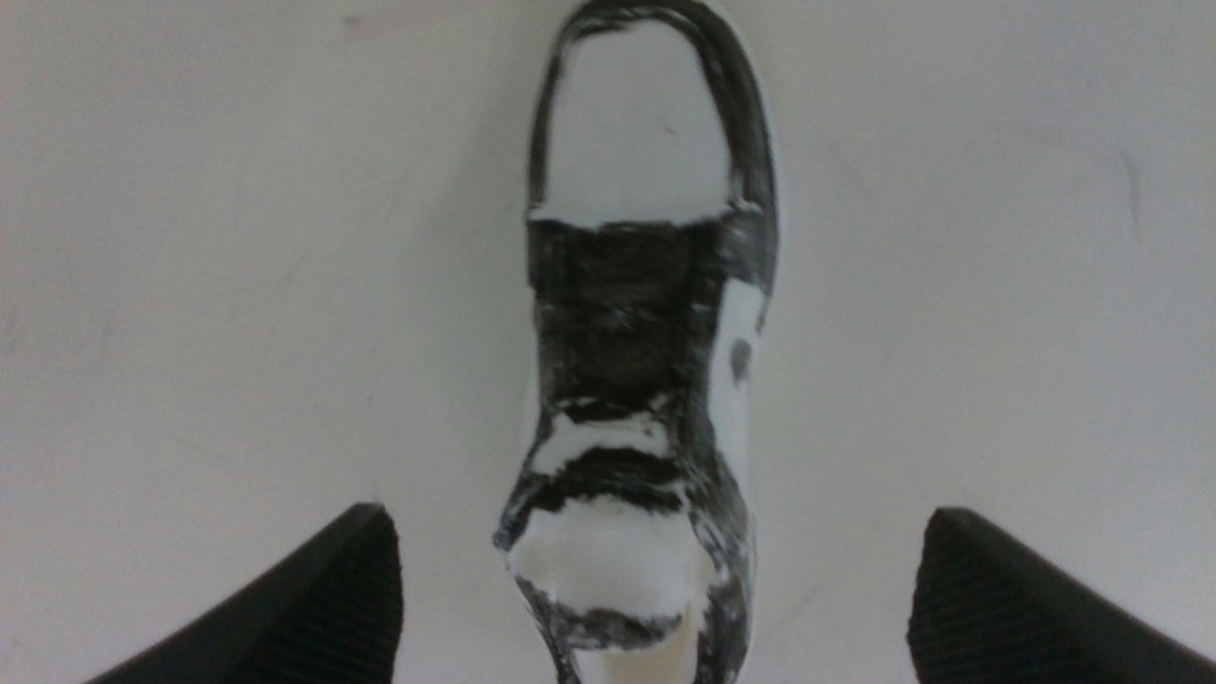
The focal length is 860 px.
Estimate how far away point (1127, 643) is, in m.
0.082
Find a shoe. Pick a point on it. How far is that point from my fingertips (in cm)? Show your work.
Where the fingertips would meet: at (656, 569), depth: about 11.9 cm
Shoe: at (622, 540), depth: about 16.8 cm
Forward = object depth - fingertip depth = 16.8 - 11.9 = 4.9 cm
Right of the fingertips: about -0.4 cm
Down from the fingertips: about 0.8 cm
Distance = sqrt(forward^2 + right^2 + down^2) = sqrt(4.9^2 + (-0.4)^2 + 0.8^2) = 5.0 cm
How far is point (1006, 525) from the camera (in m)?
0.208
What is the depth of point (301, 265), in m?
0.238
